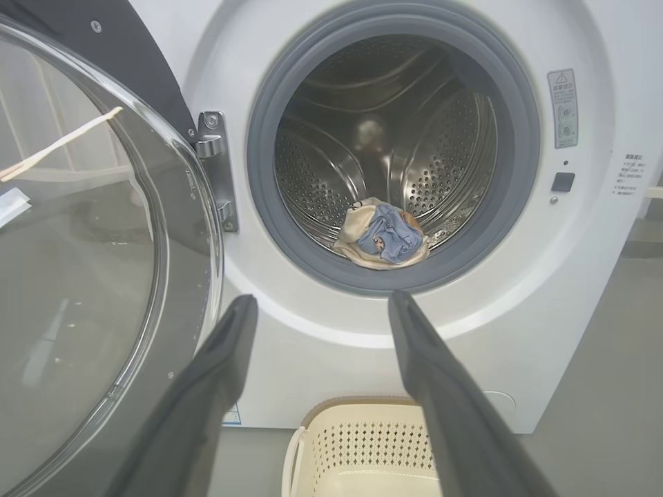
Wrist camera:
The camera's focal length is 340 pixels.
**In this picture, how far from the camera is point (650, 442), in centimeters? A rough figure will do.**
Looks like 58 centimeters.

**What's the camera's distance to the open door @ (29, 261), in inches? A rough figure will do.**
Approximately 8 inches.

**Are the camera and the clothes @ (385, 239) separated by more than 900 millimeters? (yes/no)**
no

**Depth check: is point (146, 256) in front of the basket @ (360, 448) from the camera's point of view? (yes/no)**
yes

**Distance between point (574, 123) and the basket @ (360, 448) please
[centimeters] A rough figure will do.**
Looks like 54 centimeters.

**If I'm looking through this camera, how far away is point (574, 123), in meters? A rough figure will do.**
0.37 meters from the camera.

